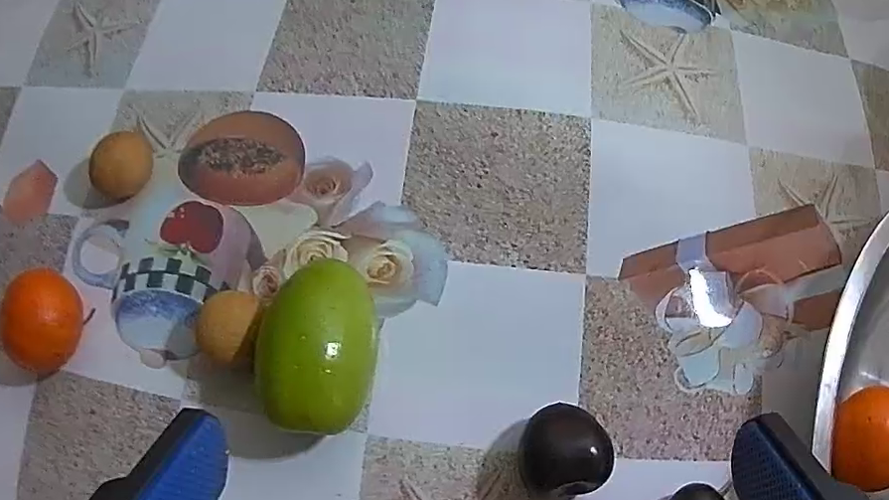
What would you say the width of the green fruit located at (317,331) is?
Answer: 1.4 in.
